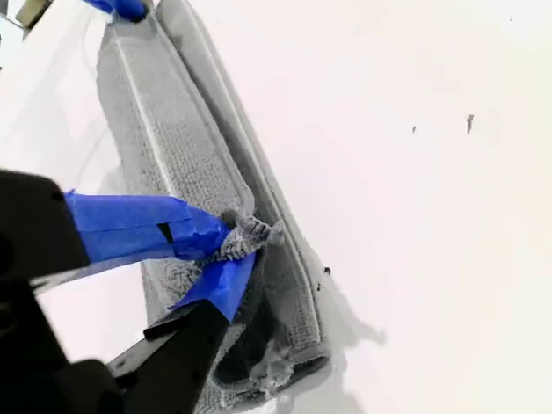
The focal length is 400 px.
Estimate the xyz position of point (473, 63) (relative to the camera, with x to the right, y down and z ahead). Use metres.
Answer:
(0.076, -0.056, 0.154)

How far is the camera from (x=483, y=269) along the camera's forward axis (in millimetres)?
135

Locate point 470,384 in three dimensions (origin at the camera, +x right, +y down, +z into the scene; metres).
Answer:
(0.064, 0.058, 0.130)

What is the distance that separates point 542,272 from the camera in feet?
0.413

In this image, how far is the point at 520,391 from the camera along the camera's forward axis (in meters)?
0.122

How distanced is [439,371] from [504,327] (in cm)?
2.6

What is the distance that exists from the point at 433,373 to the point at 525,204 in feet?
0.214

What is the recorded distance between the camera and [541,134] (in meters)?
0.135

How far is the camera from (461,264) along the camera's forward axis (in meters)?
0.139

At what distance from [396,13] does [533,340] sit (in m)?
0.140

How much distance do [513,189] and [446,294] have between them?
0.140 feet

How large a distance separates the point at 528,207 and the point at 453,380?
6.3cm

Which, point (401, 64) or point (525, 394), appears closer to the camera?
point (525, 394)

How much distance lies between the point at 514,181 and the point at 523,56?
0.047 meters

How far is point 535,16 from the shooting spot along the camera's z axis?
14.3 centimetres

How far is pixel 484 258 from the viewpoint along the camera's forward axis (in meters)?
0.136

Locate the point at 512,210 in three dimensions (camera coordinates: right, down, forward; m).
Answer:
(0.080, 0.001, 0.135)

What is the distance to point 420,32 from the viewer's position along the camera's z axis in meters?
0.168

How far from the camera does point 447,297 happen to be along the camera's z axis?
0.139m
